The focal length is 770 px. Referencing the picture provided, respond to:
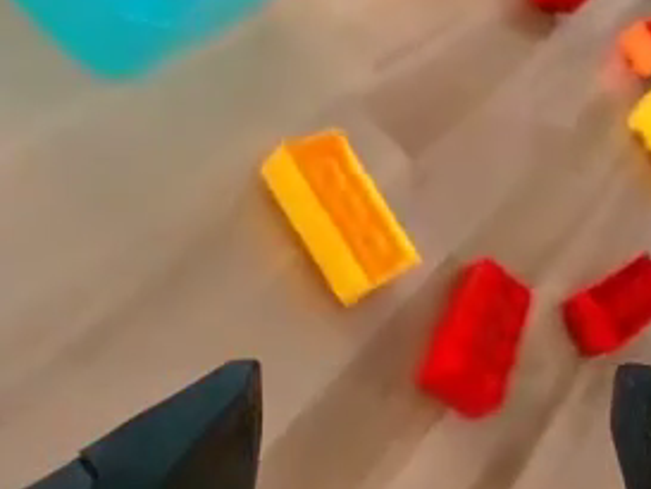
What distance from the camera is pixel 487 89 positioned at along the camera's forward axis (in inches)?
16.75

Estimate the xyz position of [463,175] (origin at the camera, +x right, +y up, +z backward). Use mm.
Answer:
(70, 34, -385)

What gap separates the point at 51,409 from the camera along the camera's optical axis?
0.795 ft

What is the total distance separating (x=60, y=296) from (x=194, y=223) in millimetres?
58

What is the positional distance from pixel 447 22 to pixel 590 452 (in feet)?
0.792

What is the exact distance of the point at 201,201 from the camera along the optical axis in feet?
0.990

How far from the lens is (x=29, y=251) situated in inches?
10.24

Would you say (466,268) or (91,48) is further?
(466,268)

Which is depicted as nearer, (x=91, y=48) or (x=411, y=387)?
(x=91, y=48)

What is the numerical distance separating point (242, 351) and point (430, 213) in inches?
4.88

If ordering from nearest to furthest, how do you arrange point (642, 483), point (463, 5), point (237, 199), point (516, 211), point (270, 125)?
point (642, 483) < point (237, 199) < point (270, 125) < point (516, 211) < point (463, 5)

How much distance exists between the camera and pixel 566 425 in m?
0.348

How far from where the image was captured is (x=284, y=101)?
345 millimetres

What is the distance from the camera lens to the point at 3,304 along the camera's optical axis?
24.9 centimetres

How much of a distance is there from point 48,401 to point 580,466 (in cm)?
23.1

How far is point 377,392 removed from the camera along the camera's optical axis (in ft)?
1.000

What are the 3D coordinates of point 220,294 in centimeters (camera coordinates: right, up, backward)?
(-3.8, -1.9, -28.9)

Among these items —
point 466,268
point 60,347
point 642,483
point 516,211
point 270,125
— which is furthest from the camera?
point 516,211

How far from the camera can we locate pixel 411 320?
0.328 m

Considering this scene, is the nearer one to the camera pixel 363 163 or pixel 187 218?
pixel 187 218

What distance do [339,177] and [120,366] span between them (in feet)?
0.375

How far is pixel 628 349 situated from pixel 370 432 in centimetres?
17.4

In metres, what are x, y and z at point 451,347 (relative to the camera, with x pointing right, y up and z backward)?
(0.052, -0.042, -0.310)
